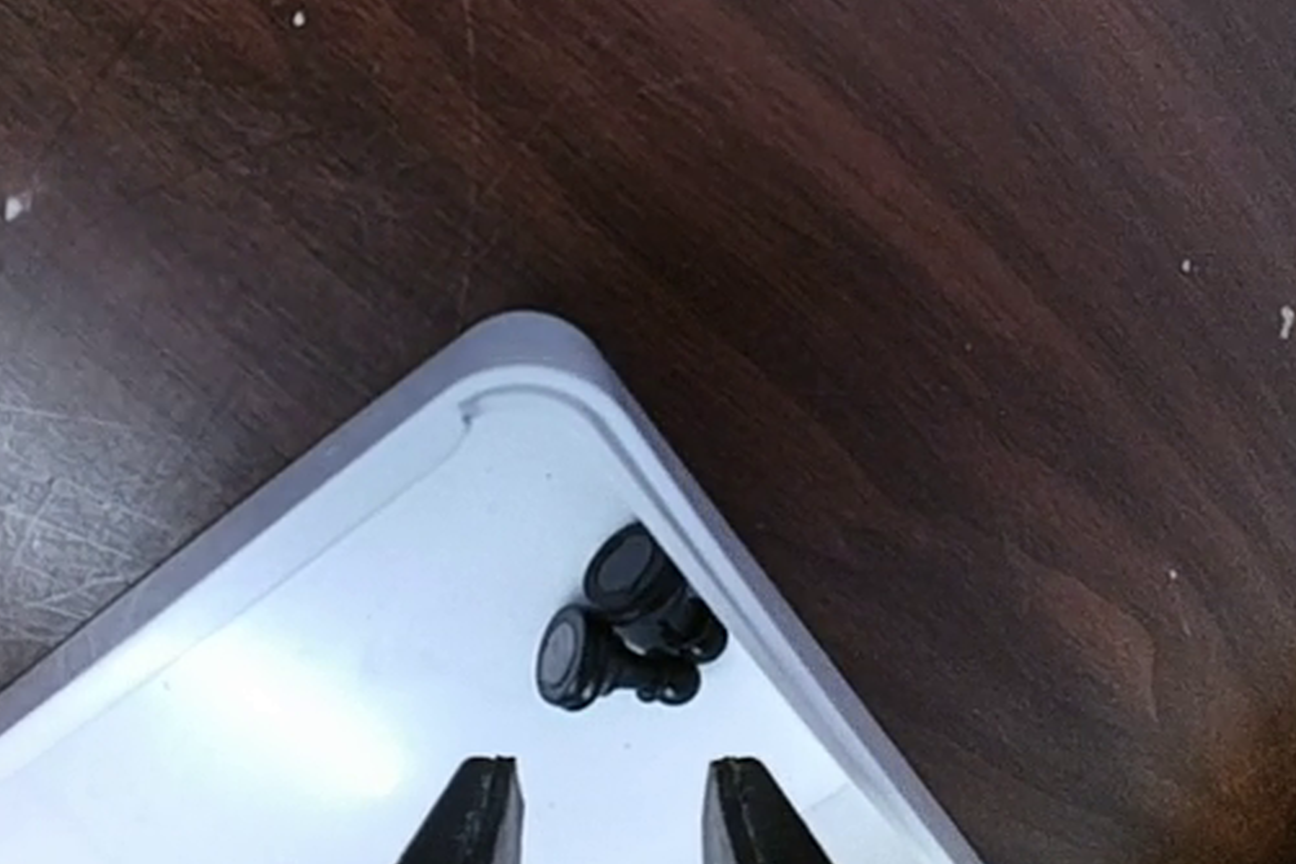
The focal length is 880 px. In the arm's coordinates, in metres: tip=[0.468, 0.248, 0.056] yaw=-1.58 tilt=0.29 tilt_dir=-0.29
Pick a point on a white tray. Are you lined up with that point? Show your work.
White tray: pixel (203, 785)
Spot straight below the gripper: (594, 680)
Gap right in the image ≈ -0.069 m
Gap up in the image ≈ -0.029 m
Image right, in the arm's axes = (cos(yaw), sin(yaw)) = (cos(-1.58), sin(-1.58)) = (-0.009, -1.000)
Image up, in the arm's axes = (-sin(yaw), cos(yaw)) = (1.000, -0.009)
Move = gap right × image right + gap up × image up = -0.069 × (-0.009, -1.000) + (-0.029) × (1.000, -0.009) = (-0.028, 0.069) m
Target = tip + move = (0.468, 0.248) + (-0.028, 0.069) = (0.440, 0.317) m
Length of the move = √((-0.028)² + 0.069²) = 0.074 m
Lined up (within 0.02 m)? 0.074 ≥ 0.02, so no
